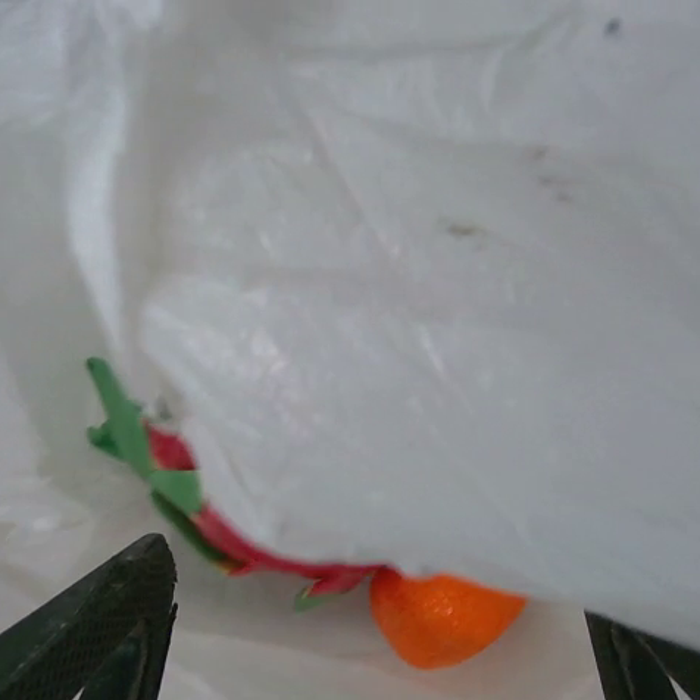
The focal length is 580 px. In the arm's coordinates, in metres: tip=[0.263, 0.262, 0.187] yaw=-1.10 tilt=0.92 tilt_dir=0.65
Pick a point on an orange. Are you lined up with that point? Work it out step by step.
Orange: at (446, 618)
Spot straight below the gripper: (464, 599)
Error right in the image: about -0.007 m
Error up in the image: about -0.007 m
Image right, in the arm's axes = (cos(yaw), sin(yaw)) = (cos(-1.10), sin(-1.10)) = (0.454, -0.891)
Image up, in the arm's axes = (-sin(yaw), cos(yaw)) = (0.891, 0.454)
Move = error right * image right + error up * image up = -0.007 * (0.454, -0.891) + (-0.007) * (0.891, 0.454) = (-0.009, 0.003) m
Goal = tip + move = (0.263, 0.262) + (-0.009, 0.003) = (0.254, 0.265) m
Distance to move = sqrt((-0.009)^2 + 0.003^2) = 0.009 m
Lined up (within 0.02 m)? 0.009 < 0.02, so yes
